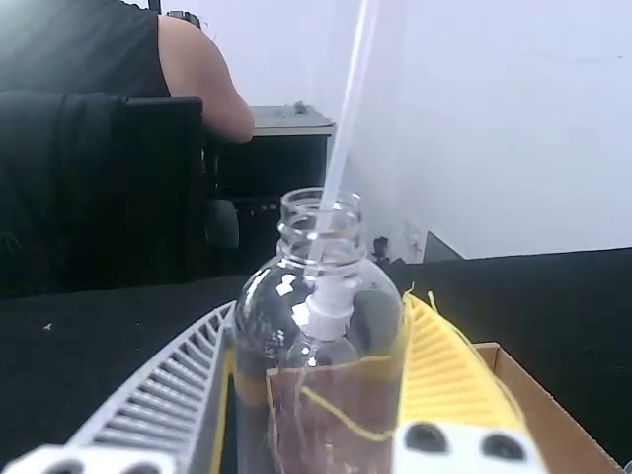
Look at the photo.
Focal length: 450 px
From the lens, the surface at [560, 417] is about 241 mm away.
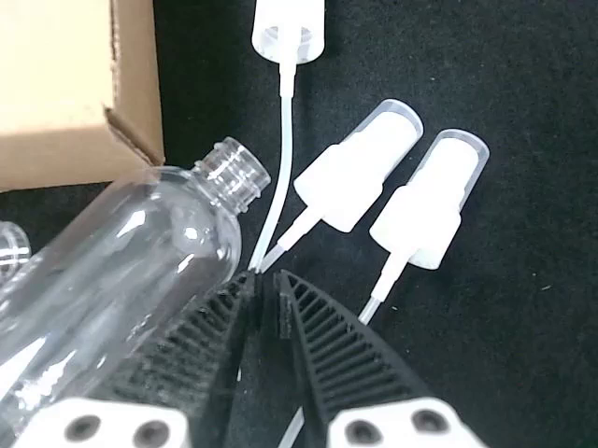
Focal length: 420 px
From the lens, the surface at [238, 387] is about 135 mm away.
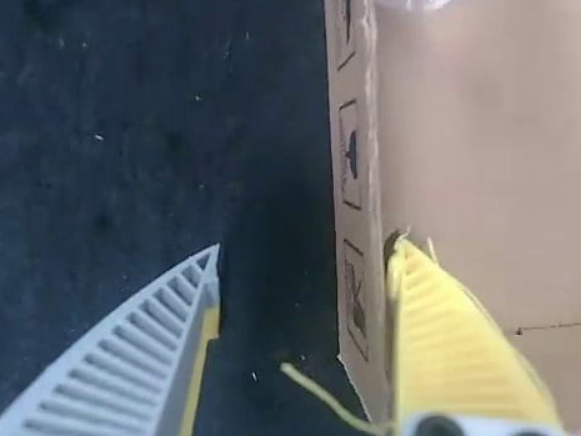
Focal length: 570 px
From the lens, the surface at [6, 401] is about 146 mm away.
